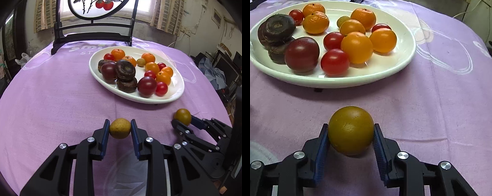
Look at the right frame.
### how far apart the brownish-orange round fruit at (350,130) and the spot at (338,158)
34 millimeters

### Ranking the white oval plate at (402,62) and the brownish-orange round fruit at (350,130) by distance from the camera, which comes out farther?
the white oval plate

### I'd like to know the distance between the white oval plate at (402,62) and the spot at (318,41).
129 millimeters

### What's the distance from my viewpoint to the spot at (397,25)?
238 millimeters

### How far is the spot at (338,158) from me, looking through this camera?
114 millimeters

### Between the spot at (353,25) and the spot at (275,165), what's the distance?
185 millimeters

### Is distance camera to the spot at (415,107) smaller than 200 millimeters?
yep

